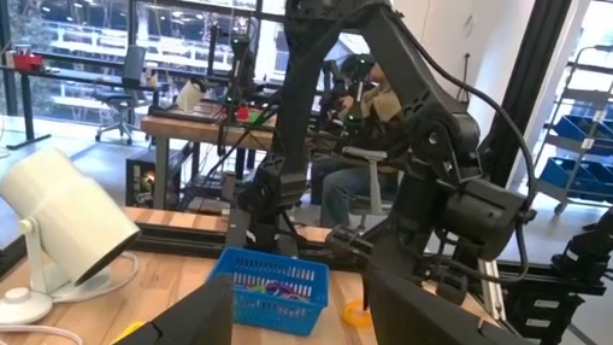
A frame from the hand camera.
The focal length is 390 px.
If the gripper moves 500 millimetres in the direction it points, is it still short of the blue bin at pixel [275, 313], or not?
No
